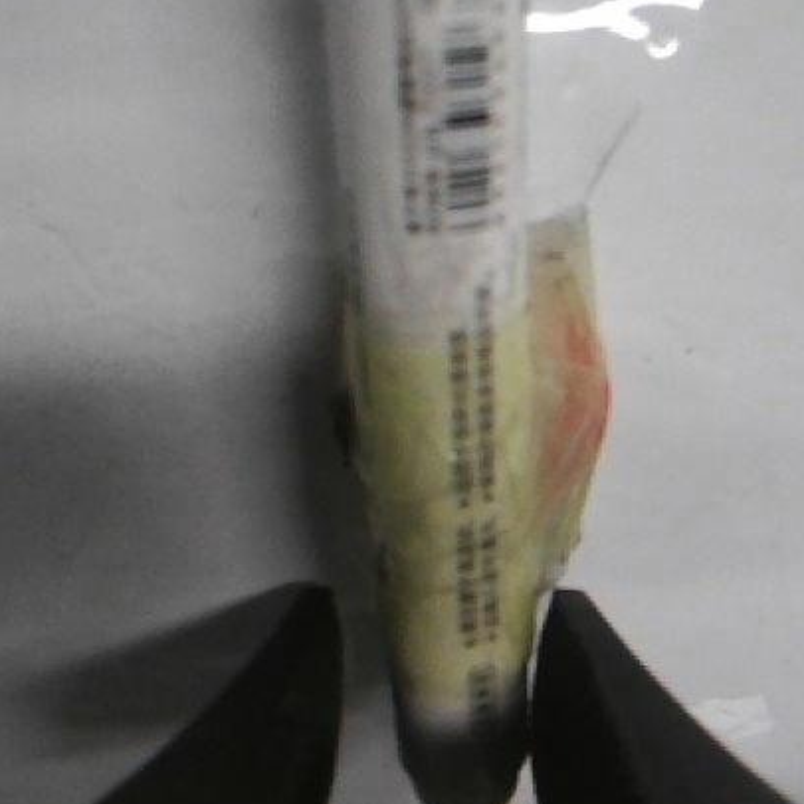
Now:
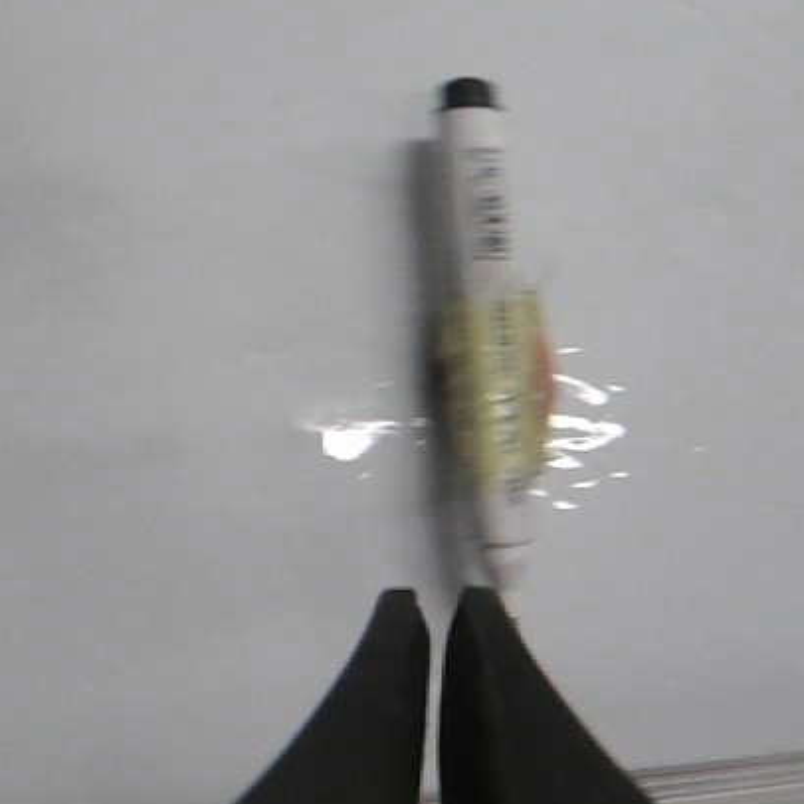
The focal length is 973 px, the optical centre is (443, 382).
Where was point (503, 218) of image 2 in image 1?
[488, 112]
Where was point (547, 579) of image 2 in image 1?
hidden
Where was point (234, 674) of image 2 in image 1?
out of view
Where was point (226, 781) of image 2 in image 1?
out of view
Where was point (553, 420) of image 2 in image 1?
[596, 467]
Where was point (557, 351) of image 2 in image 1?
[615, 337]
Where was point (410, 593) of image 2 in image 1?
on the gripper
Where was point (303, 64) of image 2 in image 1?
out of view
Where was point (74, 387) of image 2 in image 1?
out of view
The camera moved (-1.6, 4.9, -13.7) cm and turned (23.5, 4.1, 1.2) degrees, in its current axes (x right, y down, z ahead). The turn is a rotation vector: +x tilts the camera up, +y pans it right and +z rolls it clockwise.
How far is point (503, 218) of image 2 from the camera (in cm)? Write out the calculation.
In image 1: (488, 112)
Lens distortion: small
With the camera's turn undone = (488, 112) rotated by (-23.5, -4.1, -1.2) degrees = (416, 519)
Parallax in y = 519 - 218 = 301 px
Pixels from centre = 519 - 382 = 137 px
Depth = (focal length * move down - pixels from centre * move ahead) / parallax = (973 * 4.9 - 137 * (-13.7)) / 301 = (4767.7 - (-1876.9)) / 301 = 6644.6 / 301 = 22.1 cm
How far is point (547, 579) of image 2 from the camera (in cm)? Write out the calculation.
In image 1: hidden, so can't triangulate
Depth by eye: about 25.0 cm
